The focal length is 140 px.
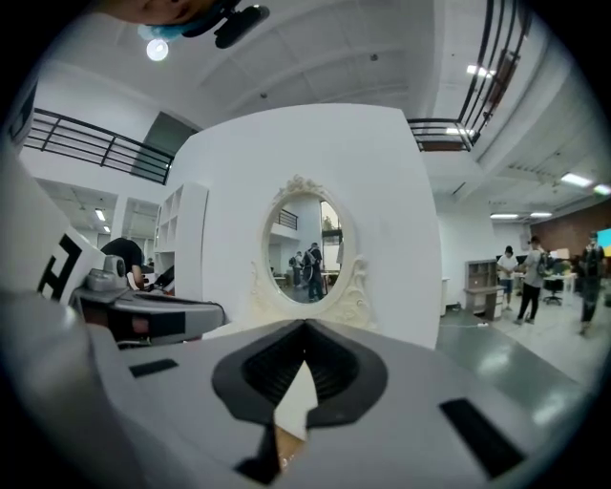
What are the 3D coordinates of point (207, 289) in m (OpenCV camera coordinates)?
(-0.871, 0.360, 1.084)

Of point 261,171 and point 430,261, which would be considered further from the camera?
point 261,171

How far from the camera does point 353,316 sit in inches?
21.31

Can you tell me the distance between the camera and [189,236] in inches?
41.68

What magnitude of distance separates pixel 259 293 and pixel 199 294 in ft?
2.669

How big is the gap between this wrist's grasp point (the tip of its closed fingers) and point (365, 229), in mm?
543

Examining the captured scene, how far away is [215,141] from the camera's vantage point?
130.7 cm

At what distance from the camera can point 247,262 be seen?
861 mm

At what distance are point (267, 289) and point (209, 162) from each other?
1566 mm

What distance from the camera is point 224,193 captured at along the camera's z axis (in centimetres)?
104.7

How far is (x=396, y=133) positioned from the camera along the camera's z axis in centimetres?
53.4

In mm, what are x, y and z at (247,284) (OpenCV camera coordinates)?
(-375, 223, 852)

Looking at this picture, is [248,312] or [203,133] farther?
[203,133]

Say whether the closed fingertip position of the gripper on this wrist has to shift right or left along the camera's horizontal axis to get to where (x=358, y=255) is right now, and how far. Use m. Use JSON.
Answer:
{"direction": "right", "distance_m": 0.211}

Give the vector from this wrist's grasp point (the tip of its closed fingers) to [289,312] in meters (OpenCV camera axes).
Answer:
(-0.081, 0.264, 0.566)

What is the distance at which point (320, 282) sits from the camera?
664mm

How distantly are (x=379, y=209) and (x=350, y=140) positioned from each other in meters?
0.399

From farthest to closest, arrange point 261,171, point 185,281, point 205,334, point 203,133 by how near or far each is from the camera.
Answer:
point 203,133 > point 185,281 > point 261,171 > point 205,334

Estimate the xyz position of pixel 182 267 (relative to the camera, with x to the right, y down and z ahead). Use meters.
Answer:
(-1.061, 0.164, 0.994)

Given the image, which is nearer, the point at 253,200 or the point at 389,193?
the point at 389,193

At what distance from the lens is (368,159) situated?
58.1 cm

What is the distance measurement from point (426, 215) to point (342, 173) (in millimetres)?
416

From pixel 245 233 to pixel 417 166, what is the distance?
3.303ft

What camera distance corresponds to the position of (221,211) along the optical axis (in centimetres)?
104.3

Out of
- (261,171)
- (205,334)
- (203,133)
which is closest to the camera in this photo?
(205,334)

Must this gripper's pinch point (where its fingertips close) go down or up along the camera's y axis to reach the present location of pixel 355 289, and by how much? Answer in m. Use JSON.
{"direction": "down", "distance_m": 0.113}

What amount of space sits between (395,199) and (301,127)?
72.7 centimetres
